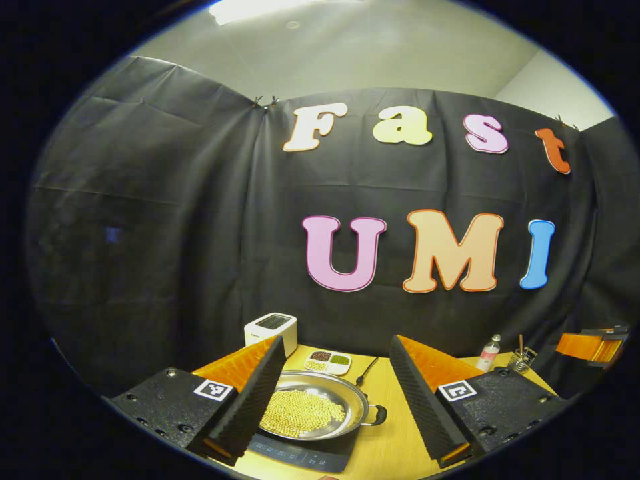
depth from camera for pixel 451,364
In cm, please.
8.4 cm
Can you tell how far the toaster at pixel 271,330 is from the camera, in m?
0.607 m
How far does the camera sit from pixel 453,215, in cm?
59.2 cm
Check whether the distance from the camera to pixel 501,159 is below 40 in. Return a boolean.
True
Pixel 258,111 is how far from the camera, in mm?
925 mm
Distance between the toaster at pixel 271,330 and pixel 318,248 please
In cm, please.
36.7 cm
